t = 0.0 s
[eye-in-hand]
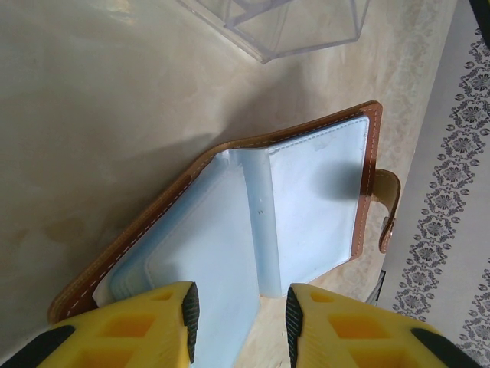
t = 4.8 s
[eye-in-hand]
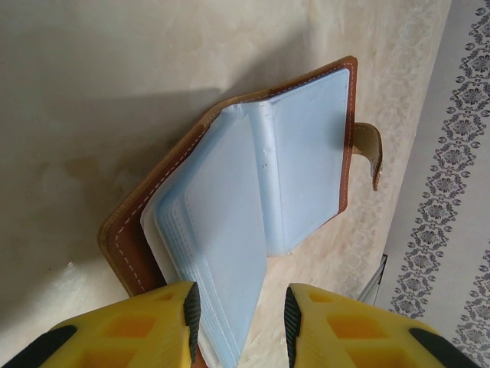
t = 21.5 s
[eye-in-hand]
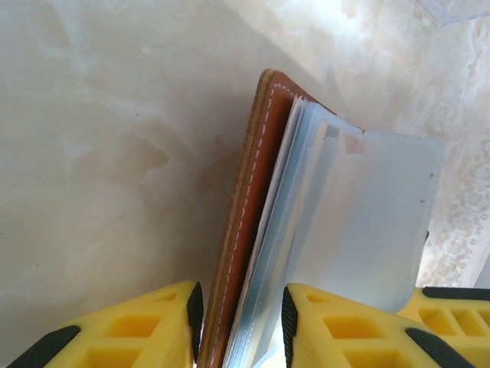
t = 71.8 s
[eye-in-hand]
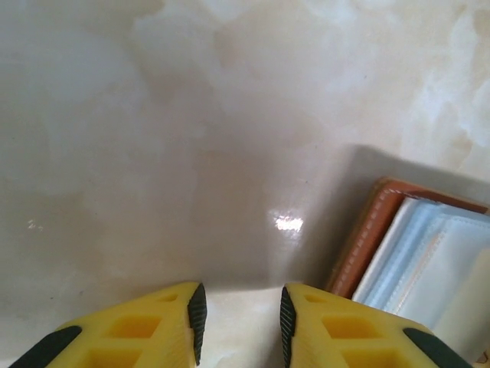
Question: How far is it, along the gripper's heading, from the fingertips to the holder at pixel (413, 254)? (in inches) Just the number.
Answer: 0.3

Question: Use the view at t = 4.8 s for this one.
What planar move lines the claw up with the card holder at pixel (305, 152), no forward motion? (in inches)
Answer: right 1.2 / up 0.8

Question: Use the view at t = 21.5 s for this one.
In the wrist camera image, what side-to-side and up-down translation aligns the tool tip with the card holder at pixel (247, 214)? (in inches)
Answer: right 0.0 / up 1.2

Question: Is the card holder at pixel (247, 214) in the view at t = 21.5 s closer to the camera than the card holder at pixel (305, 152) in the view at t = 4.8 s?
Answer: Yes

